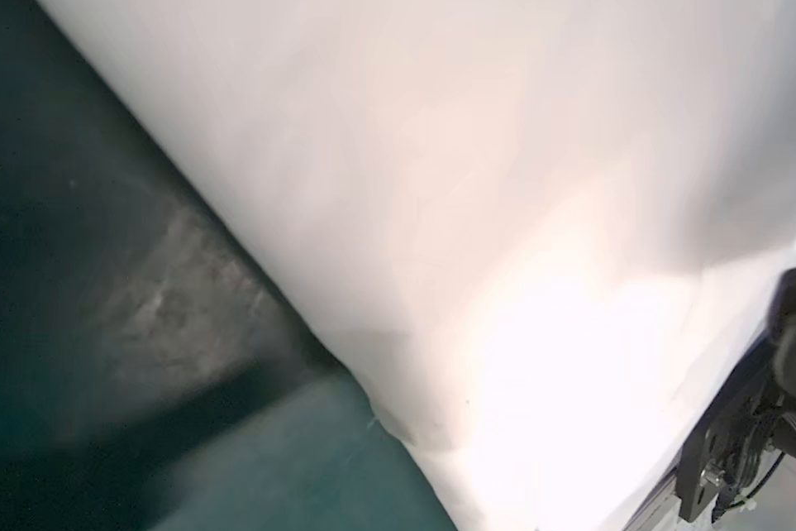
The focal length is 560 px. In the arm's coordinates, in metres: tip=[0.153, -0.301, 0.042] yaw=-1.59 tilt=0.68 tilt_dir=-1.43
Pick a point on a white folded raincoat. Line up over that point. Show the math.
White folded raincoat: pixel (457, 36)
Going straight down, the gripper lands at: (299, 413)
Gap right in the picture ≈ 0.016 m
Gap up in the picture ≈ 0.072 m
Picture right, in the arm's axes = (cos(yaw), sin(yaw)) = (cos(-1.59), sin(-1.59)) = (-0.019, -1.000)
Picture up, in the arm's axes = (-sin(yaw), cos(yaw)) = (1.000, -0.019)
Move = gap right × picture right + gap up × picture up = 0.016 × (-0.019, -1.000) + 0.072 × (1.000, -0.019) = (0.072, -0.017) m
Goal = tip + move = (0.153, -0.301) + (0.072, -0.017) = (0.225, -0.318) m
Length of the move = √(0.072² + (-0.017)²) = 0.074 m
Lined up already (within 0.02 m)? 0.074 ≥ 0.02, so no
